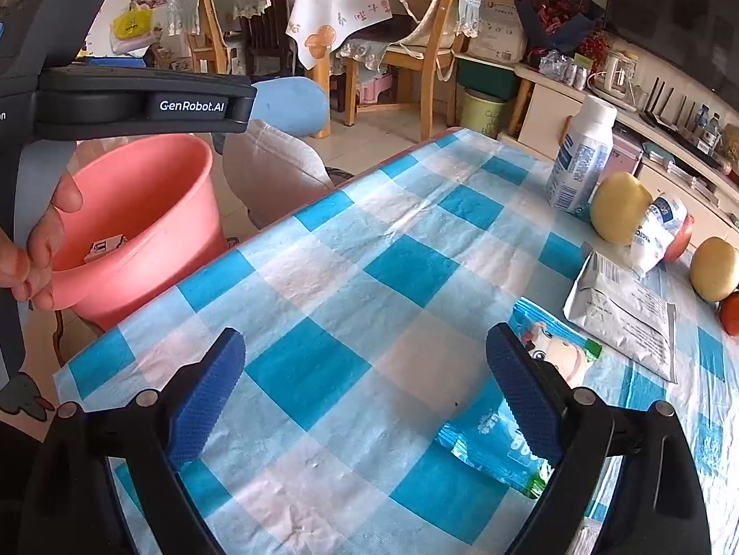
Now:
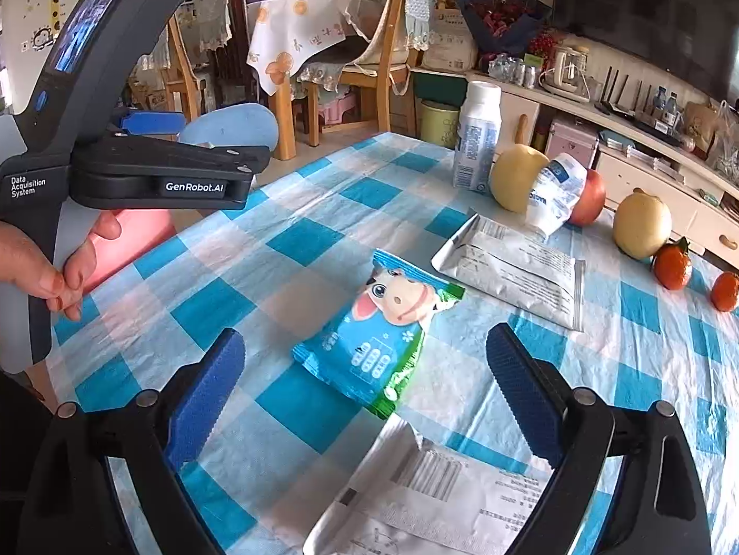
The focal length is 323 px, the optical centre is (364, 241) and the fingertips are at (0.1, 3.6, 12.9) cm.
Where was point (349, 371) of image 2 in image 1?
[506, 455]
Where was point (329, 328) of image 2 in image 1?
[484, 407]
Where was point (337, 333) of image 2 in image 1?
[497, 415]
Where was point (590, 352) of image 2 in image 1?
[681, 403]
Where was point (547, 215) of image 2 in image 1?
[647, 254]
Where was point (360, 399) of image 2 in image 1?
[514, 483]
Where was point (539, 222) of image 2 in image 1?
[641, 261]
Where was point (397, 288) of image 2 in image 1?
[555, 354]
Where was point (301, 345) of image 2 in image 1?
[447, 426]
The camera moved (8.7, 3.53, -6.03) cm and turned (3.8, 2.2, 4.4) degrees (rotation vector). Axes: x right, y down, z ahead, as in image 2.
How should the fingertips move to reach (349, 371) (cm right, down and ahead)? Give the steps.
In image 1: (506, 455)
Lens distortion: too large to triangulate
Estimated depth: about 18.5 cm
Right of the camera: about -0.9 cm
Down from the camera: about 7.9 cm
From the fingertips = (right, down, depth) - fingertips = (-0.9, 7.9, 18.5) - (0.1, 3.6, 12.9) = (-1.0, 4.3, 5.6) cm
Between the fingers? no
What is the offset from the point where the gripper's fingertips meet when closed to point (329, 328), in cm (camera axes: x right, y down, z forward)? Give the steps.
In image 1: (484, 407)
Lens distortion: too large to triangulate
Estimated depth: about 20.0 cm
Right of the camera: about -2.3 cm
Down from the camera: about 5.6 cm
From the fingertips = (right, down, depth) - fingertips = (-2.3, 5.6, 20.0) - (0.1, 3.6, 12.9) = (-2.4, 2.0, 7.1) cm
Between the fingers? no
